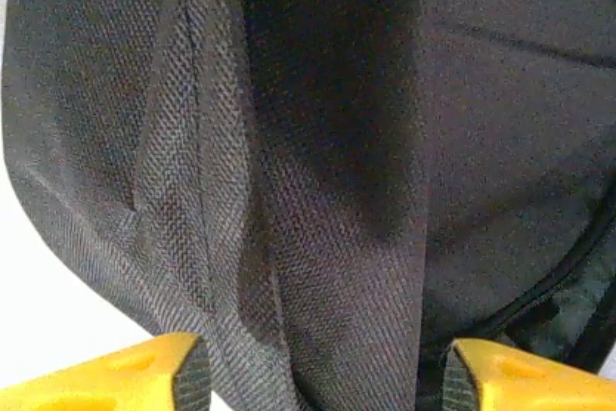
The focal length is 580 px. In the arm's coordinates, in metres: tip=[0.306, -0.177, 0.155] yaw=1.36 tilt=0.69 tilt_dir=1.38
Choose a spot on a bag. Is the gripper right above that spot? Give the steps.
Bag: at (372, 70)
Where the gripper would land: (250, 294)
Gap right in the picture ≈ 0.038 m
Gap up in the picture ≈ 0.035 m
Picture right, in the arm's axes = (cos(yaw), sin(yaw)) = (cos(1.36), sin(1.36)) = (0.209, 0.978)
Picture up, in the arm's axes = (-sin(yaw), cos(yaw)) = (-0.978, 0.209)
Move = gap right · picture right + gap up · picture up = 0.038 · (0.209, 0.978) + 0.035 · (-0.978, 0.209) = (-0.026, 0.044) m
Target = tip + move = (0.306, -0.177) + (-0.026, 0.044) = (0.280, -0.133) m
Distance to move = √((-0.026)² + 0.044²) = 0.051 m
Lined up (within 0.02 m)? 0.051 ≥ 0.02, so no
